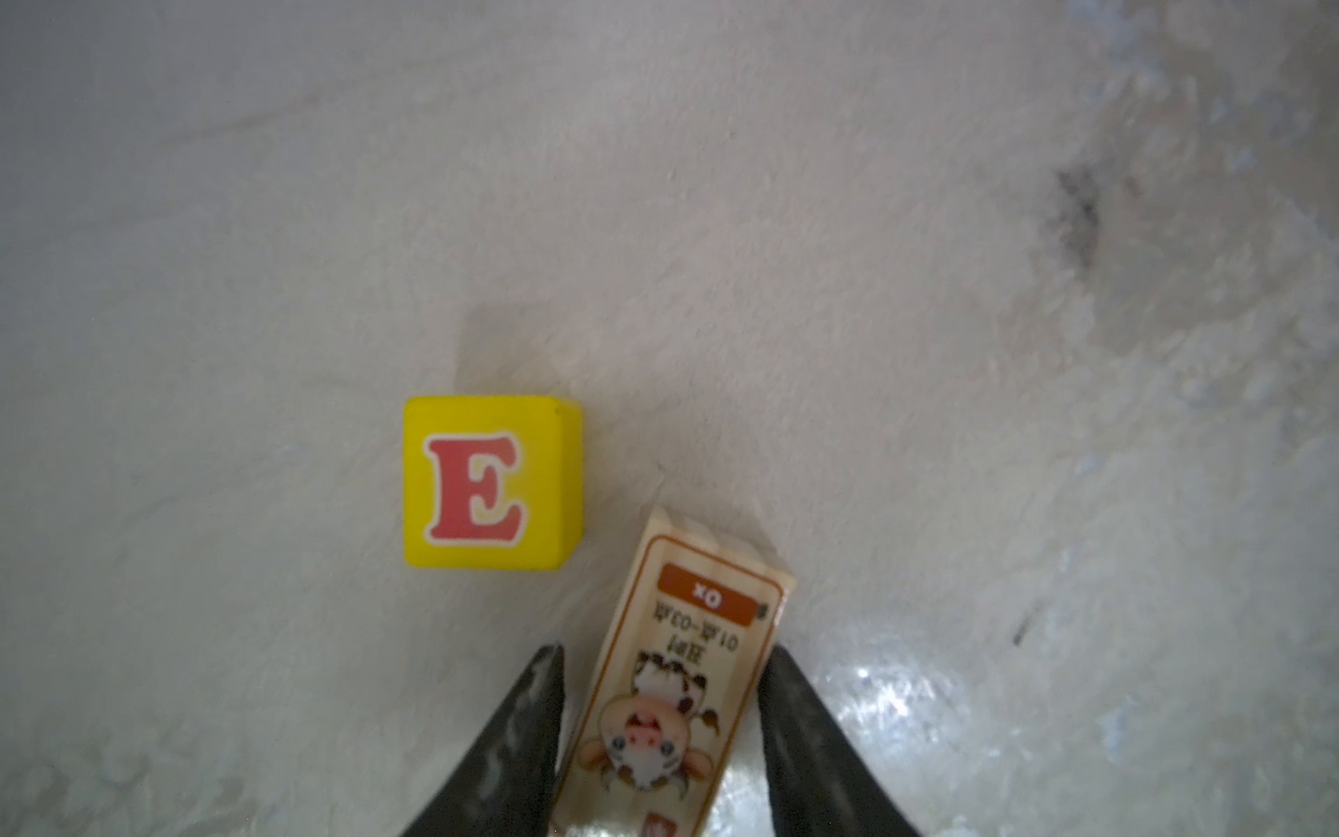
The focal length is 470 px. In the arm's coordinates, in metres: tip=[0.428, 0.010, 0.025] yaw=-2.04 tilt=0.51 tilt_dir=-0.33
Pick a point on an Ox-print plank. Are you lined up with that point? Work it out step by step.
Ox-print plank: at (681, 696)
Spot straight below the gripper: (656, 681)
Gap right in the picture ≈ 0.005 m
Gap up in the picture ≈ 0.001 m
Picture right, in the arm's axes = (cos(yaw), sin(yaw)) = (cos(-2.04), sin(-2.04)) = (-0.452, -0.892)
Picture up, in the arm's axes = (-sin(yaw), cos(yaw)) = (0.892, -0.452)
Move = gap right × picture right + gap up × picture up = 0.005 × (-0.452, -0.892) + 0.001 × (0.892, -0.452) = (-0.001, -0.005) m
Goal = tip + move = (0.428, 0.010) + (-0.001, -0.005) = (0.427, 0.005) m
Length of the move = √((-0.001)² + (-0.005)²) = 0.005 m
Lined up (within 0.02 m)? 0.005 < 0.02, so yes
